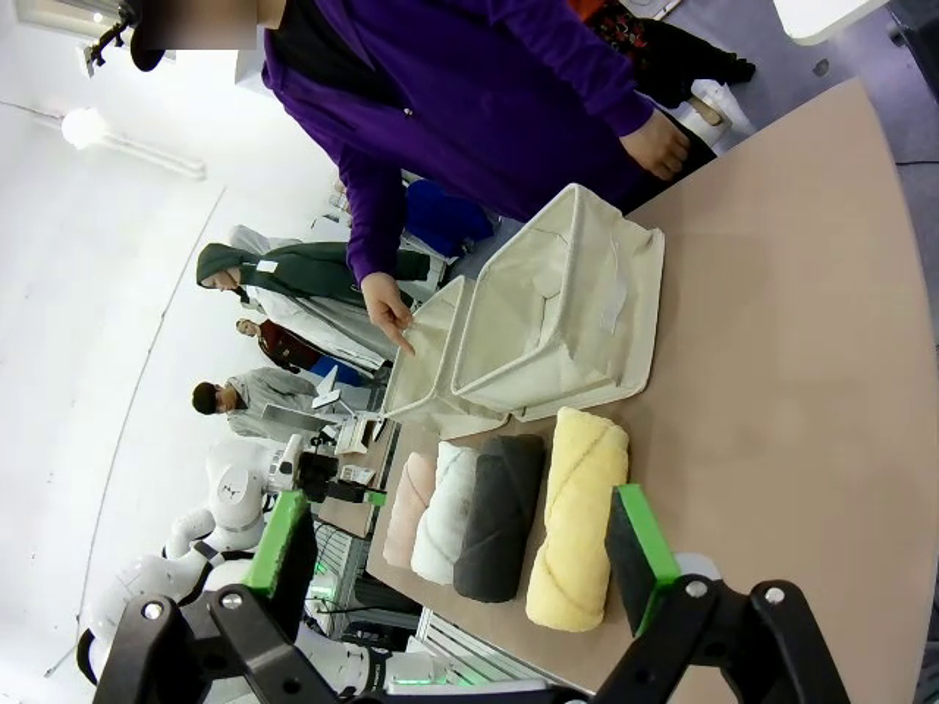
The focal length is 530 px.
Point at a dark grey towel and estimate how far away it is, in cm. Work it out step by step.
Location: (487, 571)
Edge pixels: (481, 600), (517, 436)
Apparent size = sqrt((517 - 481)^2 + (600 - 436)^2) = 168 px
Physical size: about 21.2 cm
Depth = focal length * physical size / apparent size = 530 * 21.2 / 168 = 66.9 cm
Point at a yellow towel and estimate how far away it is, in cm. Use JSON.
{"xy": [568, 583], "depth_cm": 46.5}
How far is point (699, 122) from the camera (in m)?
1.701
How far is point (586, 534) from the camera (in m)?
0.482
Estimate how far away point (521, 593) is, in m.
0.622
